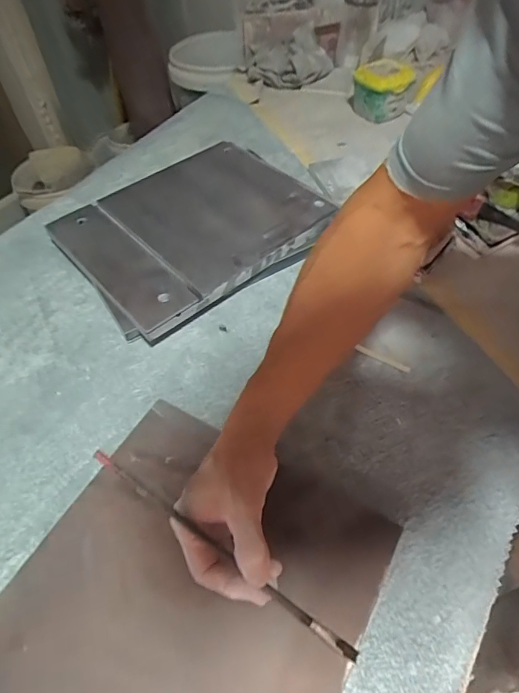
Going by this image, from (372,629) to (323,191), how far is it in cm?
61.5

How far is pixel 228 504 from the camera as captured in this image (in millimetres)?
337

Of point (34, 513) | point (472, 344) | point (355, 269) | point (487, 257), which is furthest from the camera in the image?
point (487, 257)

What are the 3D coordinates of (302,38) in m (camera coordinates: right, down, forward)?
(0.093, -0.672, 0.968)

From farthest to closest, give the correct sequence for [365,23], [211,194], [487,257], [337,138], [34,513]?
[365,23], [337,138], [211,194], [487,257], [34,513]

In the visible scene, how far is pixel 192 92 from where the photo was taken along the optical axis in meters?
1.271

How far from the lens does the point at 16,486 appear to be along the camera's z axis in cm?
47.1

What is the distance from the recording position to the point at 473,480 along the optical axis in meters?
0.455

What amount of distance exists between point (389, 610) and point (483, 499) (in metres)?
0.146

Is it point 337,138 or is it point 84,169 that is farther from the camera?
point 84,169

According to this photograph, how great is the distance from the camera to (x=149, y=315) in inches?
21.76

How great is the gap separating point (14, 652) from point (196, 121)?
3.038 feet

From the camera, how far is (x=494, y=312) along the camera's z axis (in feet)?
1.887

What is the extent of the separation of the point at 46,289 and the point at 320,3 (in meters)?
0.903

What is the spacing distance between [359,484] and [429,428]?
0.352 feet

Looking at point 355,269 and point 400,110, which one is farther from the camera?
point 400,110

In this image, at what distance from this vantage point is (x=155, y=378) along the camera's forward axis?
21.45 inches

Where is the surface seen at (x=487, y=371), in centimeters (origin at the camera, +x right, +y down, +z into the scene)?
(27.4, 2.9, 53.3)

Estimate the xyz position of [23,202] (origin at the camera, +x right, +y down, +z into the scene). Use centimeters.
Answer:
(-85.1, -51.8, 159.6)

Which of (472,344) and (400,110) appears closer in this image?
(472,344)

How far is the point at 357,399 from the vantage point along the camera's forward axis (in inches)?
20.44

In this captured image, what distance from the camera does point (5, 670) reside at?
35.5cm

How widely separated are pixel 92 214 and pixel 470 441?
61.5 cm
